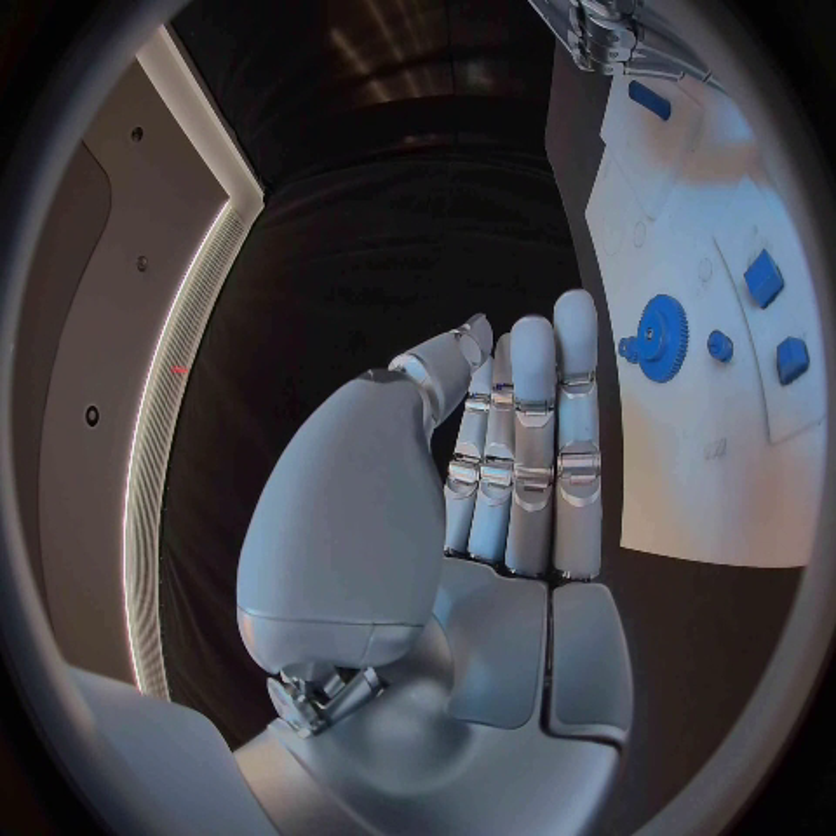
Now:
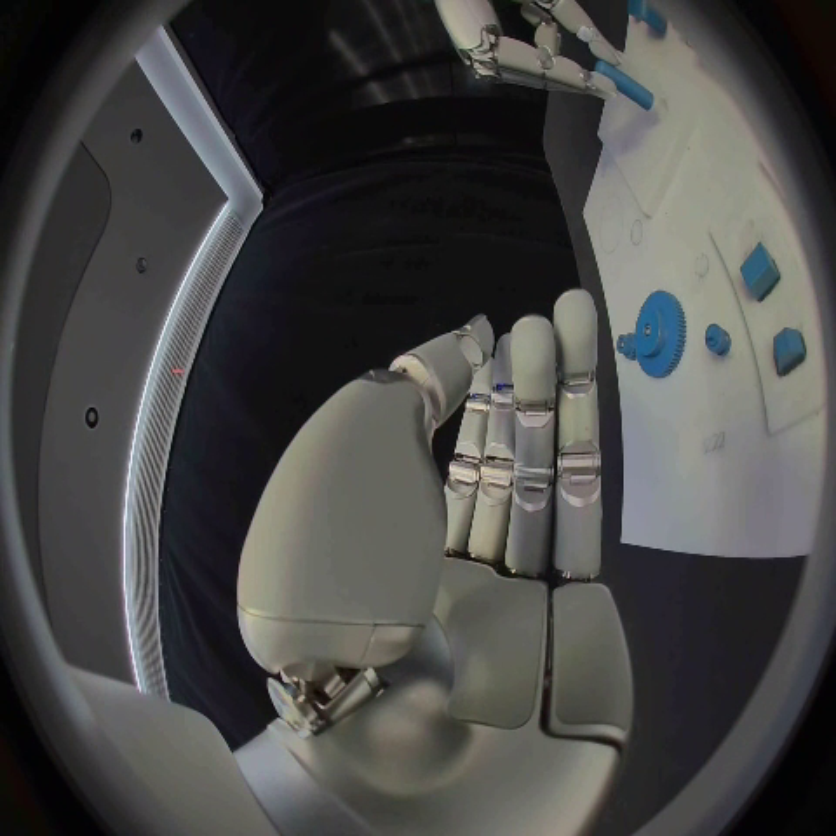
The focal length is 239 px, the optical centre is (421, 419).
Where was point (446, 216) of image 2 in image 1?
[447, 216]
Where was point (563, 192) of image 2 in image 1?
[565, 192]
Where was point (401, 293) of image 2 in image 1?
[402, 292]
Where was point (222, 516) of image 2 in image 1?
[222, 515]
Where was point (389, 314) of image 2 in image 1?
[389, 313]
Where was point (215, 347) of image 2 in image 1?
[215, 346]
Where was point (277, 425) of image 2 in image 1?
[278, 425]
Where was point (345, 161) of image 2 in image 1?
[346, 159]
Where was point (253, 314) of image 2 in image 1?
[253, 313]
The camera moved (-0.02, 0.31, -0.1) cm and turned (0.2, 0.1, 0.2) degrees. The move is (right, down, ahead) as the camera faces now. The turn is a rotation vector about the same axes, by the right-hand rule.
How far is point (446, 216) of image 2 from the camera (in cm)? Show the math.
Match in image 1: (447, 216)
Lens distortion: too large to triangulate
Estimated depth ≈ 84.7 cm
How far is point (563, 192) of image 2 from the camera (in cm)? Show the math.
Match in image 1: (565, 192)
Lens distortion: too large to triangulate
Estimated depth ≈ 35.1 cm
